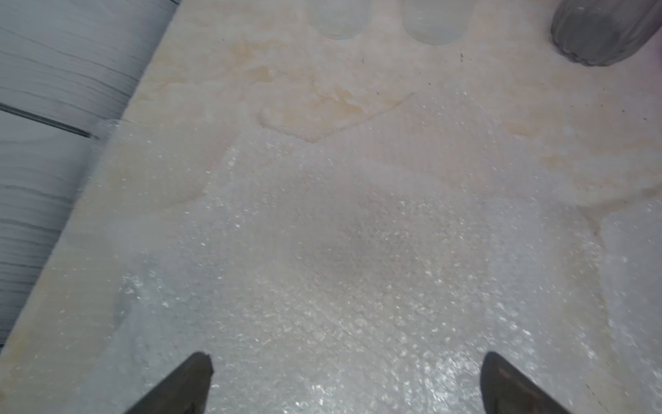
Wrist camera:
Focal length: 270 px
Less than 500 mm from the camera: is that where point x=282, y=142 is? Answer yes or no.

Yes.

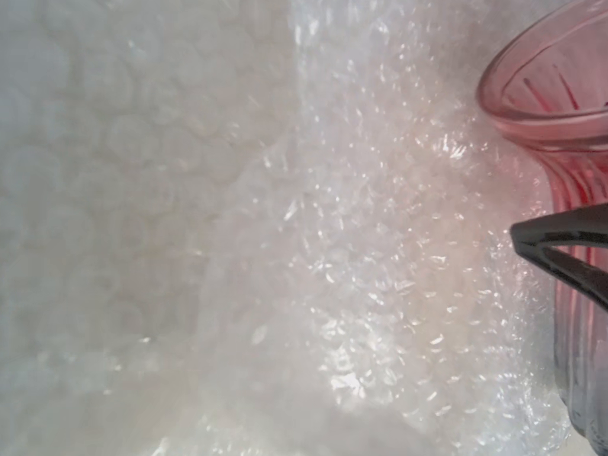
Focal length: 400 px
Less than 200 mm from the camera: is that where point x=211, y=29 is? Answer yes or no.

Yes.

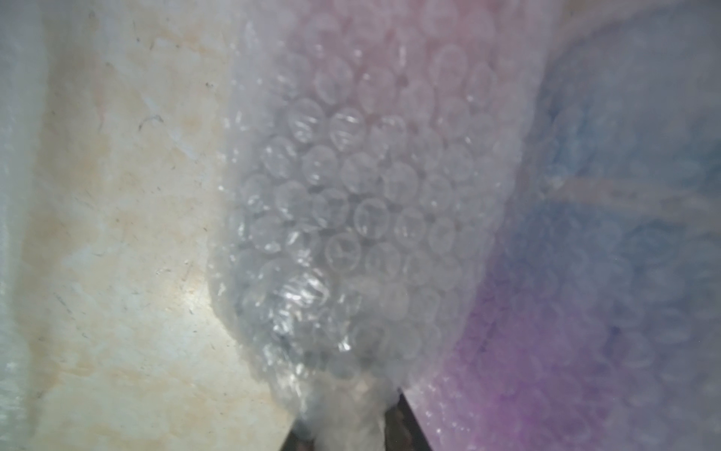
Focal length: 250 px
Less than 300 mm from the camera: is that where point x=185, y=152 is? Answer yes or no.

Yes.

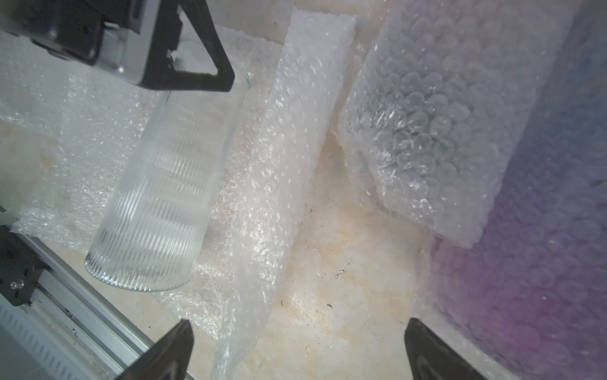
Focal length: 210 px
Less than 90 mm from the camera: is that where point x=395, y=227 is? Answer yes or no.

No.

